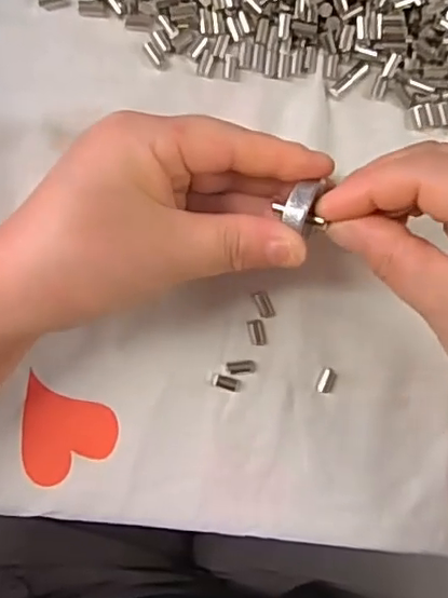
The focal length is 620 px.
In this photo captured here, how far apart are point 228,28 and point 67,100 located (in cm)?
7.8

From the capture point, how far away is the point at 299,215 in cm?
22.0

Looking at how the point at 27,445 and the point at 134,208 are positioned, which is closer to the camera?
the point at 134,208

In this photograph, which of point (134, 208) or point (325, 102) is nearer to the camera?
point (134, 208)

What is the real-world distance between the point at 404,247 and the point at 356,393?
0.321ft

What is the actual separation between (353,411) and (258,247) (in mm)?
113

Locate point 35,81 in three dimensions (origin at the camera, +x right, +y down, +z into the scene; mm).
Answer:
(-82, -94, 261)

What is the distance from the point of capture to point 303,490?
0.958 feet

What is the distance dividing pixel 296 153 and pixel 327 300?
0.288ft

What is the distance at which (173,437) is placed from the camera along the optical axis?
283 millimetres

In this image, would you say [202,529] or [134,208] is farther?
[202,529]

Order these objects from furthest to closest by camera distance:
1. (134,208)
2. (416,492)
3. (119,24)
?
1. (416,492)
2. (119,24)
3. (134,208)

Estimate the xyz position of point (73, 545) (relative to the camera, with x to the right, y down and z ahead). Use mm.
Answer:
(-109, 178, 455)

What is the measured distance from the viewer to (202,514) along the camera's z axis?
11.31 inches

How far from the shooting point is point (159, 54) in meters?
0.268

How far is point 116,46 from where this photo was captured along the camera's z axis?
0.265 m

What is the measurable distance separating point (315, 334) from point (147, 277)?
0.349 ft

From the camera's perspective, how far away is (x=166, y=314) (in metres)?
0.277

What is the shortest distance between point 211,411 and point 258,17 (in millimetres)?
179

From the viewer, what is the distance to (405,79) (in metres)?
0.284

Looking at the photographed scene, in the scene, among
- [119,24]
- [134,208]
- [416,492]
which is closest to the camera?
[134,208]

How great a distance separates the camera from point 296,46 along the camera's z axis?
0.904 ft

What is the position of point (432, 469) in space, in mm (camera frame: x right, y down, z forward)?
(97, 79, 300)
